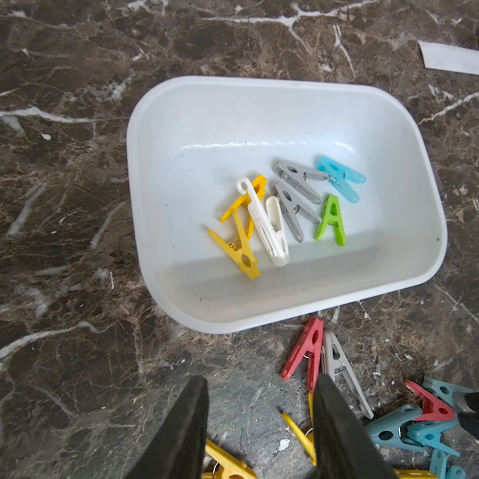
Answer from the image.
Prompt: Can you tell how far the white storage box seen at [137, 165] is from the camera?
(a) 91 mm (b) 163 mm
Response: b

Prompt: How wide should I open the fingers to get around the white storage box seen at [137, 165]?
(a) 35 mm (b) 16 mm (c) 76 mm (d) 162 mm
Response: d

